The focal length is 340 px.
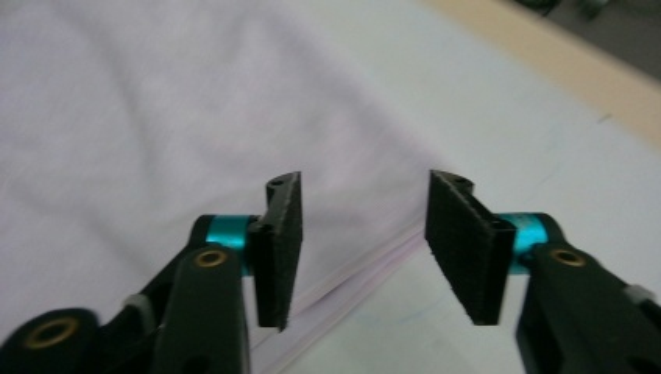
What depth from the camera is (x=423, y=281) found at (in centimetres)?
17.6

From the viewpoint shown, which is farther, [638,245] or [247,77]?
[247,77]

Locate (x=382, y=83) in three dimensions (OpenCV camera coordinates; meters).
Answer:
(0.037, -0.072, 0.236)

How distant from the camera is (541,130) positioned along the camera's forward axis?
0.706 ft

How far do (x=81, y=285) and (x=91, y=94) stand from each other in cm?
13.9

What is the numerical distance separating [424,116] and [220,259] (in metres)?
0.19

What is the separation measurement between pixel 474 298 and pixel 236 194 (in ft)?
0.50

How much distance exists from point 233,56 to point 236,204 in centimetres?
12.0

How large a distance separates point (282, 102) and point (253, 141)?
3.5 centimetres

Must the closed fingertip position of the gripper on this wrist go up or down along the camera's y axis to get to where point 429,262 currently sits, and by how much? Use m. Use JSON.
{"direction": "down", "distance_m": 0.034}

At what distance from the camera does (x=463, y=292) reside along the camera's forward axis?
8.3cm

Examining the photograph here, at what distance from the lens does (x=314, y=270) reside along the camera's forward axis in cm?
17.8

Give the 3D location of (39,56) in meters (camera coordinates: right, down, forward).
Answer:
(-0.224, -0.100, 0.259)

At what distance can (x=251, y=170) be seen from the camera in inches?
8.09

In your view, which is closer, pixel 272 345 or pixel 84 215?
pixel 272 345

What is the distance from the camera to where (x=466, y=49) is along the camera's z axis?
0.815ft

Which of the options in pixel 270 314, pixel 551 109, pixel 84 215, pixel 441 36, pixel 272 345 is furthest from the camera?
pixel 441 36

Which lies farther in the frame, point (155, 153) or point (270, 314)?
point (155, 153)

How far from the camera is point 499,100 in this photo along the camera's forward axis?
22.7 centimetres

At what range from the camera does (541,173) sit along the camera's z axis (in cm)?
20.2

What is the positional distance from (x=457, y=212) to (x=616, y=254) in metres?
0.15

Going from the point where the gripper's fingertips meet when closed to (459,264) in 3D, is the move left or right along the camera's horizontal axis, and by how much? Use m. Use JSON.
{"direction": "right", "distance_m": 0.024}

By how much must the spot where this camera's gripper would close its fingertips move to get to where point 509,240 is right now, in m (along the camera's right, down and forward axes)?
(0.029, 0.005, -0.042)

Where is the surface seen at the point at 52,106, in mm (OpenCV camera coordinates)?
(-195, -56, 236)

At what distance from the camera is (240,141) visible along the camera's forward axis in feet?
0.71

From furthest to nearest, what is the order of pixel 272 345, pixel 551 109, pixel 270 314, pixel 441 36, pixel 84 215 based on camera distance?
pixel 441 36, pixel 551 109, pixel 84 215, pixel 272 345, pixel 270 314

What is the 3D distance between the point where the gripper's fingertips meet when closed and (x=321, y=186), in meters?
0.09
